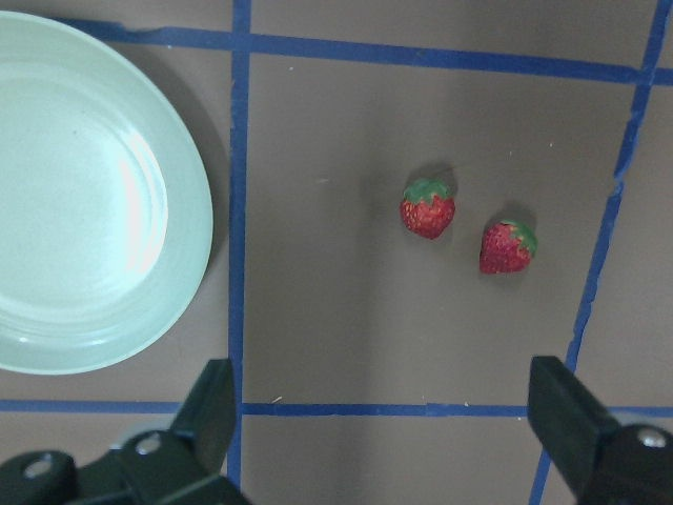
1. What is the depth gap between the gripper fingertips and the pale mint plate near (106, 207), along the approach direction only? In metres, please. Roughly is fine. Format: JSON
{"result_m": 0.13}
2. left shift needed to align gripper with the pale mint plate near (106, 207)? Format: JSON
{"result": true}
